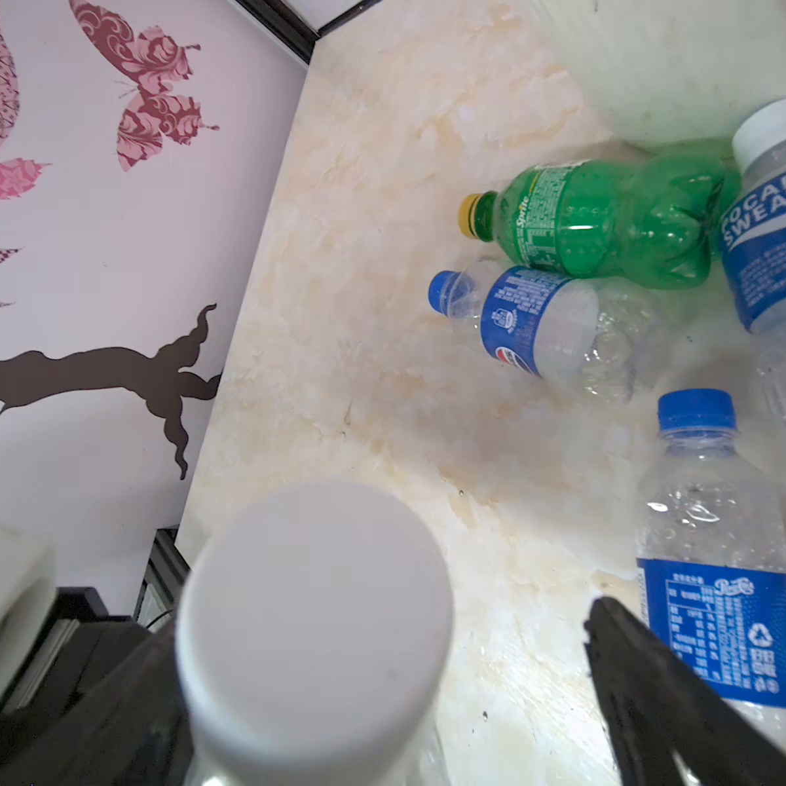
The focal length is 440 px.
[request] Which side of the image has the green Sprite bottle at (x=582, y=219) in it, right or left?
A: right
B: left
[reply] A
[request] Suppose the picture is rotated 180 degrees. Which side of the gripper would the green Sprite bottle at (x=582, y=219) then be on, right or left?
A: right
B: left
[reply] B
